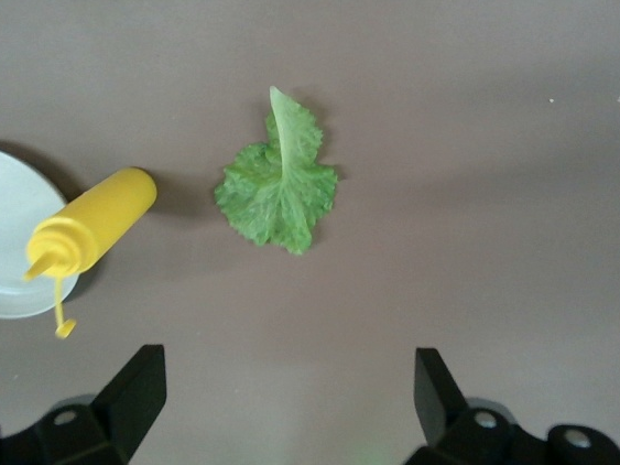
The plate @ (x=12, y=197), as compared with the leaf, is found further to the left in the image.
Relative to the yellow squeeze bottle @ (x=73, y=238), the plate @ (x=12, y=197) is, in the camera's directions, 14.7 cm left, 3.0 cm up and 14.1 cm forward.
